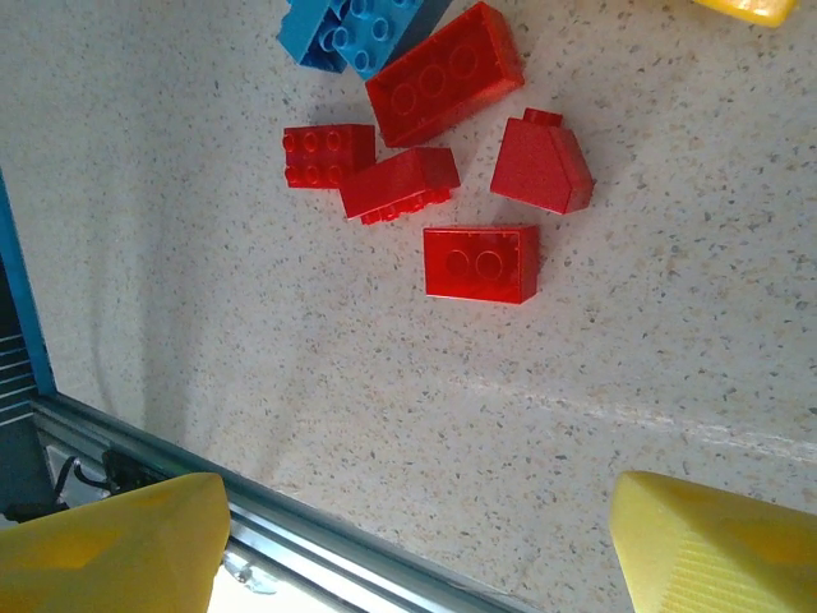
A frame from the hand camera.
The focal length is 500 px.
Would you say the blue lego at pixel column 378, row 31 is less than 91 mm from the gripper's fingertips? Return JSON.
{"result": false}
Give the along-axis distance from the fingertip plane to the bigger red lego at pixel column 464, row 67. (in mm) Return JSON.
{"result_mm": 156}
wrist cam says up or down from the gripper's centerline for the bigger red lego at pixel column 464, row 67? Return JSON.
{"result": "up"}
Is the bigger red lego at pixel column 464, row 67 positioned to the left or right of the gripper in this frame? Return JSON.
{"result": "right"}
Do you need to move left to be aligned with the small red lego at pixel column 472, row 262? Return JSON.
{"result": false}
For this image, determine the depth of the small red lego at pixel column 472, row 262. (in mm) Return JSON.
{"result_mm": 221}
